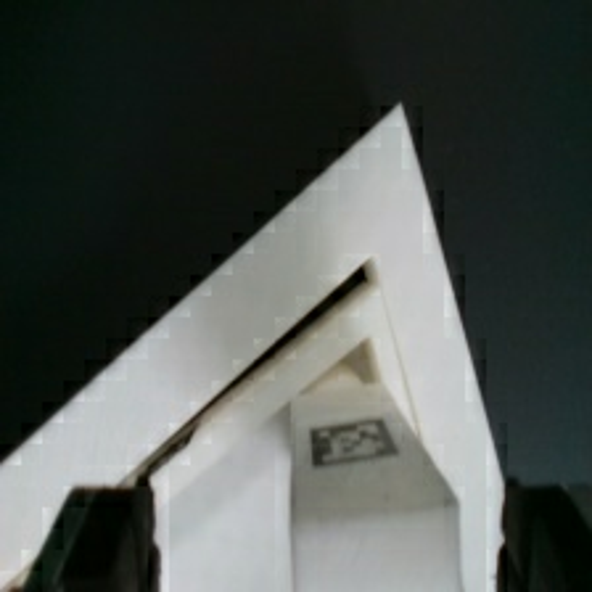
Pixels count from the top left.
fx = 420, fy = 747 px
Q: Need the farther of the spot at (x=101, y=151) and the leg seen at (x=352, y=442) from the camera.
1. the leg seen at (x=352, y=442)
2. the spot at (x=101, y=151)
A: 2. the spot at (x=101, y=151)
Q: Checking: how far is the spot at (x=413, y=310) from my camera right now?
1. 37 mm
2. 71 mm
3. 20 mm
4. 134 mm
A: 4. 134 mm
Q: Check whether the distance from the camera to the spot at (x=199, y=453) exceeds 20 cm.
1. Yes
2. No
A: 2. No
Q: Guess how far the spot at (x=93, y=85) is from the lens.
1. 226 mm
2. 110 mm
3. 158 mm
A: 3. 158 mm
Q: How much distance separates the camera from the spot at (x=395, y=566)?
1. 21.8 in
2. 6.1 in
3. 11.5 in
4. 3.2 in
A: 4. 3.2 in
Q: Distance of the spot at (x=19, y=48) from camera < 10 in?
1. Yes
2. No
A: 1. Yes
